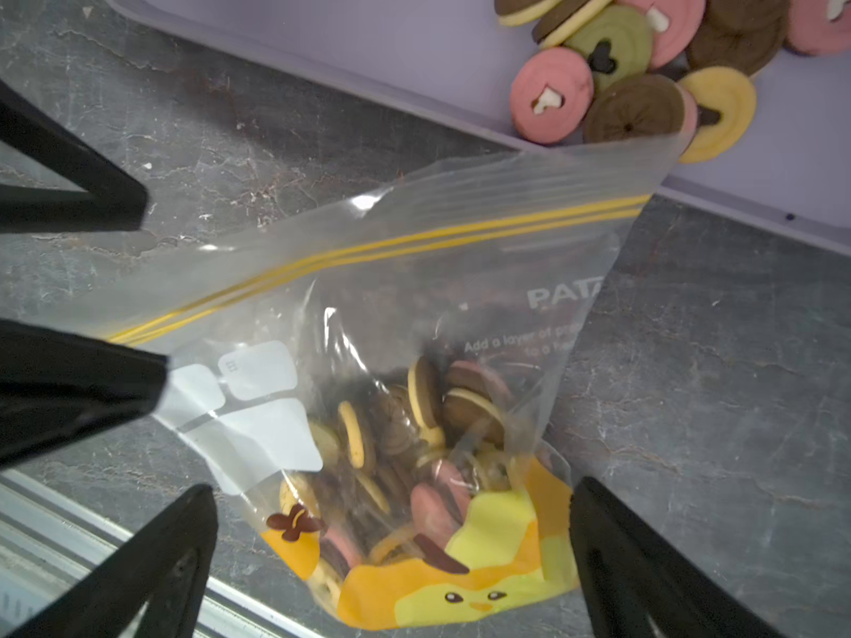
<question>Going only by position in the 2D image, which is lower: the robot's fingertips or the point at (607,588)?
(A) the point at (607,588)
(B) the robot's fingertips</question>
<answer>(A) the point at (607,588)</answer>
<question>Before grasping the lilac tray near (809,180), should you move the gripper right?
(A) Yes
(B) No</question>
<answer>(A) Yes</answer>
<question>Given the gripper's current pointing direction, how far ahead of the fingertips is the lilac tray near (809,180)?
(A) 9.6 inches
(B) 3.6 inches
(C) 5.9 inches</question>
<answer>(B) 3.6 inches</answer>
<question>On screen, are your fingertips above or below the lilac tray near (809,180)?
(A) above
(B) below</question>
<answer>(B) below</answer>
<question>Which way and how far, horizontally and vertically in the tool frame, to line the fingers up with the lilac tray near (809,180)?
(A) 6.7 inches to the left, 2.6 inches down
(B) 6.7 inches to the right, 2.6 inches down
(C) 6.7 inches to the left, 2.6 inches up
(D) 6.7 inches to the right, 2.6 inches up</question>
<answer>(D) 6.7 inches to the right, 2.6 inches up</answer>
